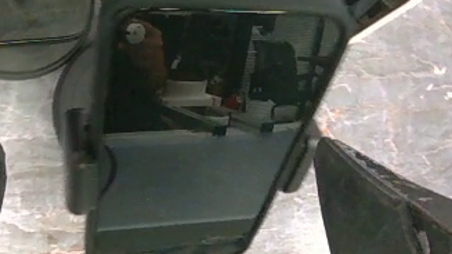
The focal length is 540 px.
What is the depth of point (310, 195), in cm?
42.3
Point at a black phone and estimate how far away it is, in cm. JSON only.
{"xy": [214, 69], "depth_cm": 16.0}
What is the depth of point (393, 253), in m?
0.098
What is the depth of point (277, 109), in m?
0.178
